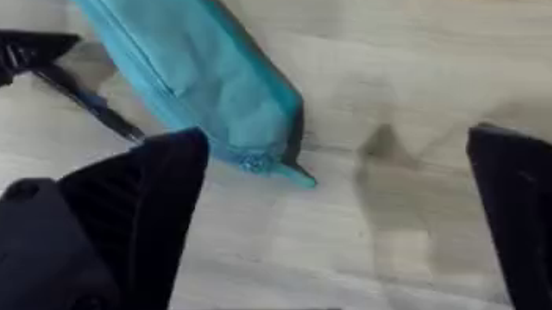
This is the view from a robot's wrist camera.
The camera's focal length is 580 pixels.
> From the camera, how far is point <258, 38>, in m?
0.467 m from the camera.
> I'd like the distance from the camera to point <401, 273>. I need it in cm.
Close to 43.8 cm.
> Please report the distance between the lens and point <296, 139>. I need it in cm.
Its depth is about 45.9 cm.
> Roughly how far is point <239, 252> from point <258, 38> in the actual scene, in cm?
17.3 cm
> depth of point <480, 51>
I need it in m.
It's 0.416 m away.
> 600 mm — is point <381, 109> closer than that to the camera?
yes
